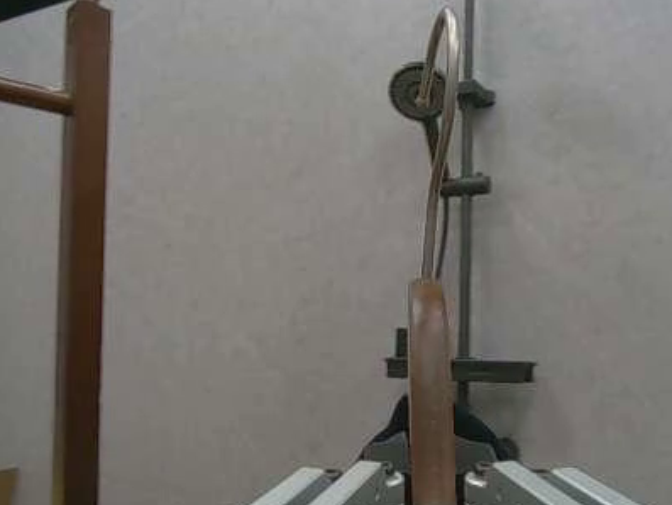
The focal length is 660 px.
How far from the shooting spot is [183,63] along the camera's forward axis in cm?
186.8

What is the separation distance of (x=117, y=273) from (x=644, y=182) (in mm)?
1383

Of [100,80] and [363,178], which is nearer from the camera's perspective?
[100,80]

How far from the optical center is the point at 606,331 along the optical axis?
3.907ft

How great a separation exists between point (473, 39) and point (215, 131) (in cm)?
73.3

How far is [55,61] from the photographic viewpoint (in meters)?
2.12

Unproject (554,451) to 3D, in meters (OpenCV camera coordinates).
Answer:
(0.417, 0.380, 1.211)

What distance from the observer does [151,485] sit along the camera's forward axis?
5.697ft

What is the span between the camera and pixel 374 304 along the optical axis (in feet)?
4.79

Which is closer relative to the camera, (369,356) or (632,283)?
(632,283)

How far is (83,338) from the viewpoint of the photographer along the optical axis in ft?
2.29

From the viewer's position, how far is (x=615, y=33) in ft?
4.14

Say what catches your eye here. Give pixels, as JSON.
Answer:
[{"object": "hanger", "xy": [434, 383]}]

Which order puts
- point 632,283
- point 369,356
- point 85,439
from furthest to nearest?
point 369,356, point 632,283, point 85,439

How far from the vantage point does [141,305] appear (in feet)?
6.03

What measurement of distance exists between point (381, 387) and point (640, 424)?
0.53 m

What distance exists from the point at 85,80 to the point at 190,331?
108.3cm

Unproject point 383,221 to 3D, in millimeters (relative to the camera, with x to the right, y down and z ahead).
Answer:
(108, -67, 1476)
